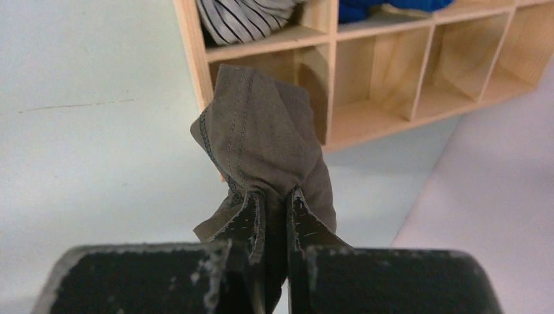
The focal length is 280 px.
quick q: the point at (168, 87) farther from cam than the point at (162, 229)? no
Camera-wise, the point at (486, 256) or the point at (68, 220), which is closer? For the point at (486, 256) versus the point at (68, 220), closer to the camera is the point at (68, 220).
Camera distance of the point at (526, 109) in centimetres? Relative to the camera, the point at (526, 109) sits at a depth of 26.9 centimeters.
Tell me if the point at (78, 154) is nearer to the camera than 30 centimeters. yes
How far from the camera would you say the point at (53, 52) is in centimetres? Seen from the camera, the point at (53, 52) lies at a depth of 15.9 centimeters.
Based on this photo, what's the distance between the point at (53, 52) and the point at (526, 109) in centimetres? Between the point at (53, 52) and the point at (526, 109), the distance is 38.5 centimeters.
